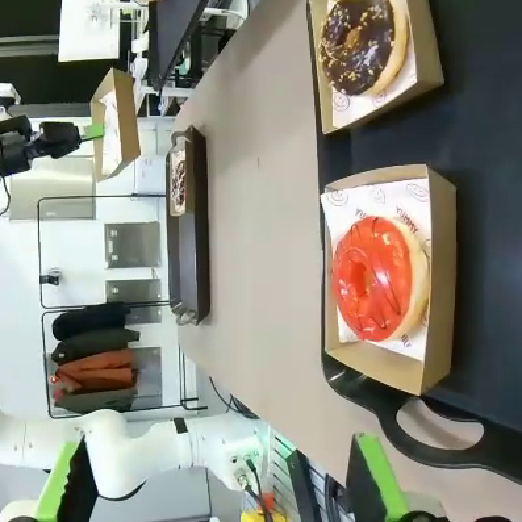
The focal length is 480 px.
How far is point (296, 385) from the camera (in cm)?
55.2
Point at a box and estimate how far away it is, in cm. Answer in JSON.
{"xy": [413, 376], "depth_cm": 30.4}
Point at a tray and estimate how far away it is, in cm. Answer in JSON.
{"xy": [521, 128], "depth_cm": 21.9}
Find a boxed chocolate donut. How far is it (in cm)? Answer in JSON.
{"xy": [375, 49], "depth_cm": 29.5}
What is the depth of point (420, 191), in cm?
27.8
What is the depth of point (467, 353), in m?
0.280
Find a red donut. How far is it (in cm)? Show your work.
Pixel: (381, 272)
Edges: (379, 217), (379, 341)
Size in the image = 341 - 217 = 124 px
Physical size ≈ 8.8 cm
Depth = focal length · physical size / size in the image = 480 · 8.8 / 124 = 34.1 cm
